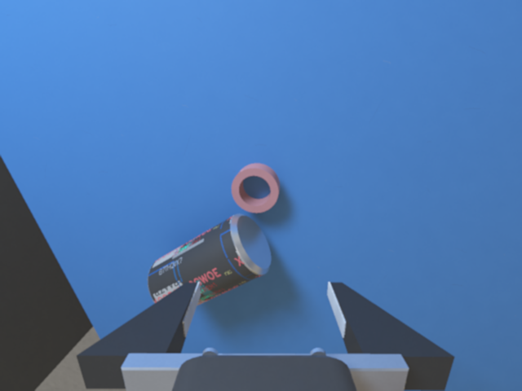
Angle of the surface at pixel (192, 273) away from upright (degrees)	67
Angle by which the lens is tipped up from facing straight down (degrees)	23
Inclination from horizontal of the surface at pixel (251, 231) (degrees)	90
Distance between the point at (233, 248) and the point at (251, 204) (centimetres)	5.1
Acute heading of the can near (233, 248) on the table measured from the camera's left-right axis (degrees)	34
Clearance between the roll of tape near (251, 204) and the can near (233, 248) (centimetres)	0.6
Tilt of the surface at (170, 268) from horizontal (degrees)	50
